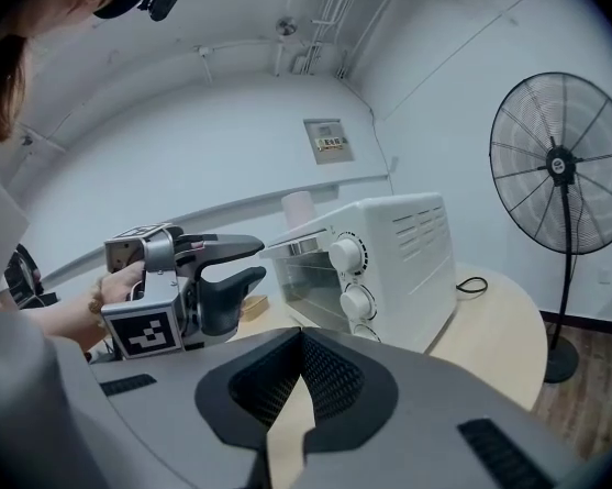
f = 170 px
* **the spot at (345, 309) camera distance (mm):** 194
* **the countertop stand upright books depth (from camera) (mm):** Not in the image
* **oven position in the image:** (394, 257)
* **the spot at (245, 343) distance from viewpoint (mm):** 79
